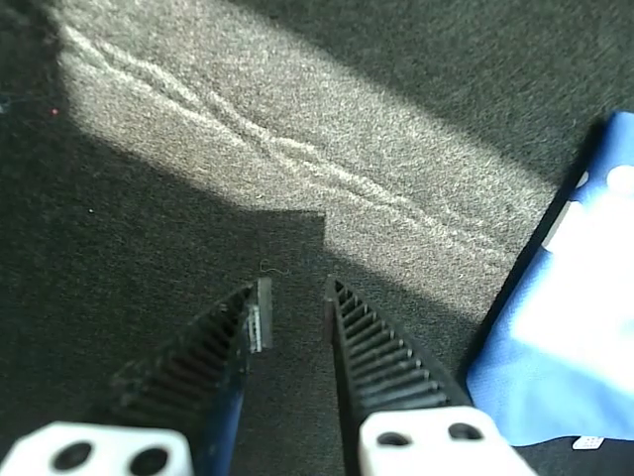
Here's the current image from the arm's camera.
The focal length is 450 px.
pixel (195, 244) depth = 19.3 cm
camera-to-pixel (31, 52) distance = 15.9 cm
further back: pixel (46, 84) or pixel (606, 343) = pixel (606, 343)
